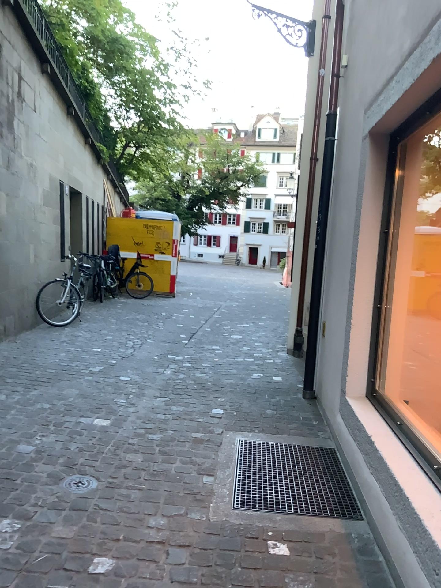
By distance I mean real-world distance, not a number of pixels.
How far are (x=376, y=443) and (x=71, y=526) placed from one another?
147cm

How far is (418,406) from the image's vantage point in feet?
9.55

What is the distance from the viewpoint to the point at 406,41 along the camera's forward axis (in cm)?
223

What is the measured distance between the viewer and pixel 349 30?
4.02 metres

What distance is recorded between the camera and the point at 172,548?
2078 mm

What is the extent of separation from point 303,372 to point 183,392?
1231 mm

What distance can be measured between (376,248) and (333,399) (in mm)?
1187

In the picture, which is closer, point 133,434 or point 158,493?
point 158,493

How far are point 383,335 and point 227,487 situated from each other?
1.38 metres

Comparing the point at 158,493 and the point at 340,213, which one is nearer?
the point at 158,493

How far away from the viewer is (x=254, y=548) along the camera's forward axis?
2.11m

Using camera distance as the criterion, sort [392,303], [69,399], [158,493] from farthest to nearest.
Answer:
1. [69,399]
2. [392,303]
3. [158,493]

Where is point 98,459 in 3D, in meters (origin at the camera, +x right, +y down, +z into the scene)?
(-0.70, 1.00, 2.85)

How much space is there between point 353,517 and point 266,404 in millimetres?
1792

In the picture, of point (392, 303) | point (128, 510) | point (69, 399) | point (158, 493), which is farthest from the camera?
point (69, 399)

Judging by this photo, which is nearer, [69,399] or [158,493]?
[158,493]

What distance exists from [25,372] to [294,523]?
3.02 m

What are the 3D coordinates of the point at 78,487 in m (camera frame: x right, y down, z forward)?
(-0.73, 1.02, 2.52)

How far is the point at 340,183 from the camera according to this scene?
3.98 m

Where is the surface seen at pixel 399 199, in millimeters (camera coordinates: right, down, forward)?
(1130, -550, 3074)

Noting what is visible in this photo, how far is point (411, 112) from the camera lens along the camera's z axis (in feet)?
8.61

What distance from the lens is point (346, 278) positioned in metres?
3.53

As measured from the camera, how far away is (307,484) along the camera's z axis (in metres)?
2.72
